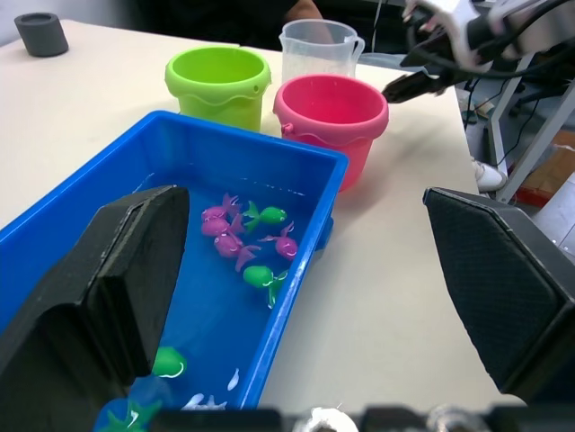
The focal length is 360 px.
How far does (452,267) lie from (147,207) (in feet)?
0.233

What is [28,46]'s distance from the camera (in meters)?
0.594

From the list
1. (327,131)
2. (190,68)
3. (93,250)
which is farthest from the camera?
(190,68)

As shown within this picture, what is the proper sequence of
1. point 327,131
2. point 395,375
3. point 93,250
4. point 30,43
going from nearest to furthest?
point 93,250 → point 395,375 → point 327,131 → point 30,43

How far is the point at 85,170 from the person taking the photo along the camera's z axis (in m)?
0.270

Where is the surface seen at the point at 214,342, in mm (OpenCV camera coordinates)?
(-50, 88, 244)

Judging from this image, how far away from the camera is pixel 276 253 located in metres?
0.302

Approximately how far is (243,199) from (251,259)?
8.1 cm

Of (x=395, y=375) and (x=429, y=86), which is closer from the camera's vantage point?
(x=395, y=375)

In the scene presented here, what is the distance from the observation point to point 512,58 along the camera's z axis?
0.360 metres

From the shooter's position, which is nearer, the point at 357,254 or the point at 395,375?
the point at 395,375

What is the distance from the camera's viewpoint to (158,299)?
7.3 cm

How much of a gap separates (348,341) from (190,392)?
0.116 meters

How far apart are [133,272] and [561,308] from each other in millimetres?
71

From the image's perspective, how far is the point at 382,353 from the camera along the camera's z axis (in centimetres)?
26.0

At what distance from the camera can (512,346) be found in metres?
0.065

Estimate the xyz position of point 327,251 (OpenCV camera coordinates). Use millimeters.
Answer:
(37, 33, 323)

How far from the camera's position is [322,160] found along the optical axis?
0.312 m

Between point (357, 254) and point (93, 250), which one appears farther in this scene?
point (357, 254)

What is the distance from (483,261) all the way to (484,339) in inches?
0.64

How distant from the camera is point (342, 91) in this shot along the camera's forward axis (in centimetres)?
40.0

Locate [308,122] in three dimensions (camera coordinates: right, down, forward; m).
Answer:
(0.020, -0.084, 0.325)

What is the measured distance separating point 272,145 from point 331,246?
0.107 metres
